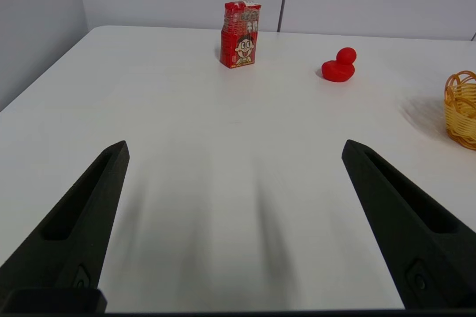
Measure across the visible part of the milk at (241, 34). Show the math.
True size ~ 5.5 cm
Edges: (221, 32), (257, 36)
Apparent size = sqrt((257 - 221)**2 + (36 - 32)**2) = 36 px
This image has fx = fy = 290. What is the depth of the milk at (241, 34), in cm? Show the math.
Depth = focal length * true size / apparent size = 290 * 5.5 / 36 = 44.3 cm
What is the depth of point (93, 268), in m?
0.082
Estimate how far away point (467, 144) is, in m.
0.306
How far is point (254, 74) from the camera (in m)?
0.427
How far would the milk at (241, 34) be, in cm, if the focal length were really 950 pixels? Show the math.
Depth = focal length * true size / apparent size = 950 * 5.5 / 36 = 145.1 cm
